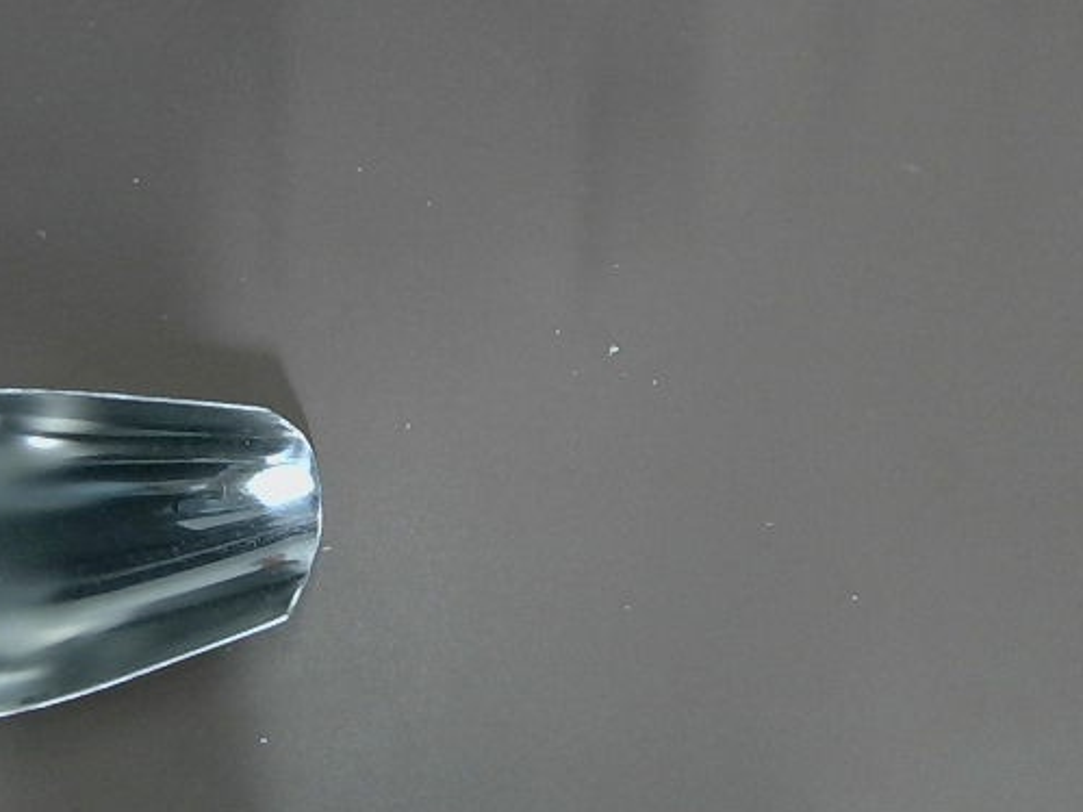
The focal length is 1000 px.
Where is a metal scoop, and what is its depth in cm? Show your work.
Position in the image: (9, 550)
Edges: (9, 391), (9, 713)
Span in pixels = 713 − 391 = 322 px
Physical span ≈ 9.6 cm
Depth = focal length × physical span / span in pixels = 1000 × 9.6 / 322 = 29.8 cm
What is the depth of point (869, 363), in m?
0.328
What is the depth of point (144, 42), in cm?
30.6
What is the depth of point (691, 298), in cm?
32.3
